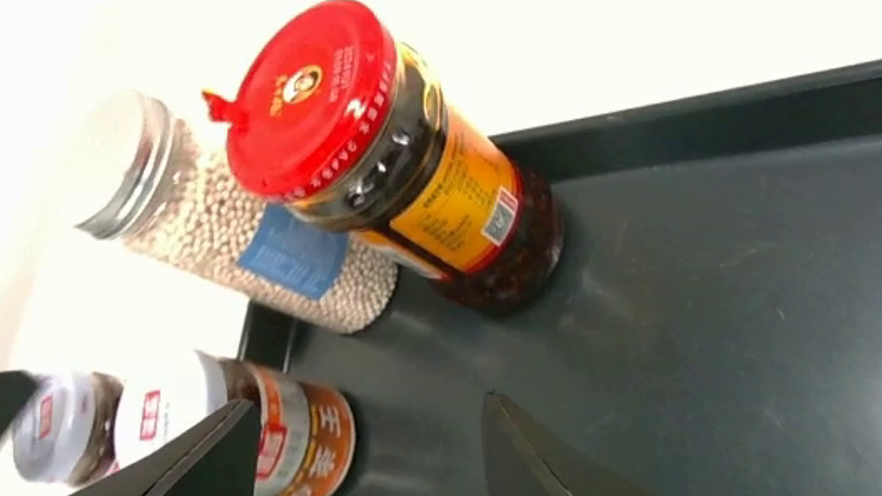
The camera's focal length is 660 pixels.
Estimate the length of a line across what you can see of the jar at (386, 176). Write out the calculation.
Real size ≈ 14.1 cm
Edges: (260, 51), (518, 306)
Size in the image = √((518 - 260)² + (306 - 51)²) = 363 px
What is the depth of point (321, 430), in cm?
29.9
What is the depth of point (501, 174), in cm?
24.1
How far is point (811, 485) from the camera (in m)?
0.206
